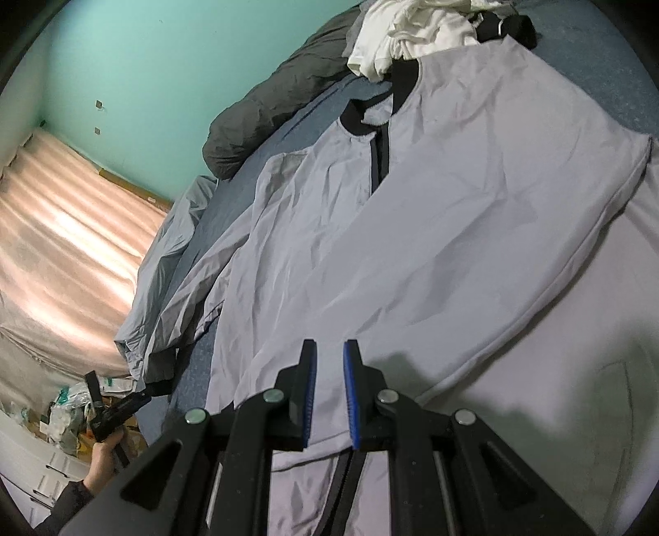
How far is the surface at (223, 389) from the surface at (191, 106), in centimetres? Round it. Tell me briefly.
The distance of the surface at (223, 389) from the surface at (191, 106) is about 140 centimetres.
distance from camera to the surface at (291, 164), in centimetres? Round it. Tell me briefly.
The surface at (291, 164) appears at a camera distance of 40 centimetres.
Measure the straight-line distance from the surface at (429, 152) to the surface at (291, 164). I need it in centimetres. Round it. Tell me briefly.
The distance of the surface at (429, 152) from the surface at (291, 164) is about 28 centimetres.
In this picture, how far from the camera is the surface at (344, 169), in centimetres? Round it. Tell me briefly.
Measured from the camera, the surface at (344, 169) is 29 centimetres away.
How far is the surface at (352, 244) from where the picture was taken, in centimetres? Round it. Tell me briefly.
Relative to the camera, the surface at (352, 244) sits at a depth of 21 centimetres.
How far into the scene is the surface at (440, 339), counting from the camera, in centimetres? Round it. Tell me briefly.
From where the picture was taken, the surface at (440, 339) is about 12 centimetres away.
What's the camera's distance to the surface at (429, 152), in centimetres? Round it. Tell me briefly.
The surface at (429, 152) lies at roughly 18 centimetres from the camera.
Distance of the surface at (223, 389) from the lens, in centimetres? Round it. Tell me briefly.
The surface at (223, 389) sits 27 centimetres from the camera.
